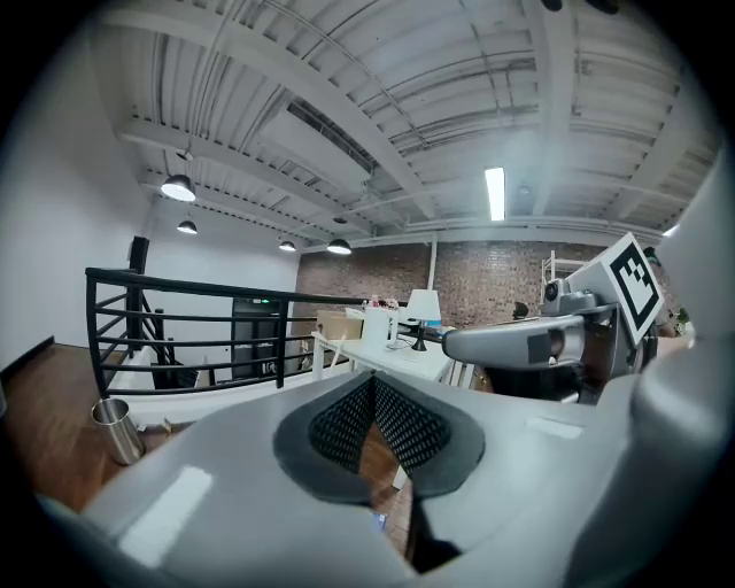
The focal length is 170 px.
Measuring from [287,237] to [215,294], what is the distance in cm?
606.6

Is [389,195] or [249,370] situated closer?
[389,195]

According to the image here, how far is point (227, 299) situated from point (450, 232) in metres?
6.795

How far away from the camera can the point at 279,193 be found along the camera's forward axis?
3315 millimetres

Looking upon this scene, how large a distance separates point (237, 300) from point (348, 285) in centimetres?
404.0

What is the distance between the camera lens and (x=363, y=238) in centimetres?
500.7

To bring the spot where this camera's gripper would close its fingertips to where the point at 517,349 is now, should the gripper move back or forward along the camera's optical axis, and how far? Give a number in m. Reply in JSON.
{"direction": "back", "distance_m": 0.030}

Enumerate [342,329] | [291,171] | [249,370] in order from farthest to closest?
[249,370] → [291,171] → [342,329]

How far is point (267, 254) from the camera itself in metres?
5.767

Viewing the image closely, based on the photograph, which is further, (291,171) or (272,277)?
(272,277)

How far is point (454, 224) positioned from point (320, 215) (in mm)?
3335

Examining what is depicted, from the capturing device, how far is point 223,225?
442.2cm

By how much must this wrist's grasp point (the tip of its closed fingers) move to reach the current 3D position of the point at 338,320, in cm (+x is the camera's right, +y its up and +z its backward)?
(-18.4, -13.3, -88.8)

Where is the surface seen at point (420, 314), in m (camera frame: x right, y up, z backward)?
(0.292, -0.138, -0.934)

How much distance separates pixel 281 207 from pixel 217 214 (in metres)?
2.532

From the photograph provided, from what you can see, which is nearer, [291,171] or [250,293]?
[250,293]

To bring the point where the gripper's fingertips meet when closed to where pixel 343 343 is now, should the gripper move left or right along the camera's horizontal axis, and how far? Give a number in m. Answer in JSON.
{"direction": "left", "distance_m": 0.145}

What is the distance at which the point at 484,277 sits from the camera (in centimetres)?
296.7

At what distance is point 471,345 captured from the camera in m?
0.097

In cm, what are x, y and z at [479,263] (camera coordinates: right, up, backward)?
(217.9, 50.7, -304.1)

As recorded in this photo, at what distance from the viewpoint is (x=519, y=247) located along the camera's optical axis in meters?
2.577

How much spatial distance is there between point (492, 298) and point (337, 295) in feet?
13.537

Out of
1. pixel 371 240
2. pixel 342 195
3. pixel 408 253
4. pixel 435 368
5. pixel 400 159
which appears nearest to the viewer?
pixel 435 368

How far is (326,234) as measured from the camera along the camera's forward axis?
18.661 feet

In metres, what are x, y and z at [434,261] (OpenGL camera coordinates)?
(1.403, 0.596, -3.502)

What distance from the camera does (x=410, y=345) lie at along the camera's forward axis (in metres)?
1.067

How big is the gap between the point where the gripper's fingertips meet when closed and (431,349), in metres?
1.033
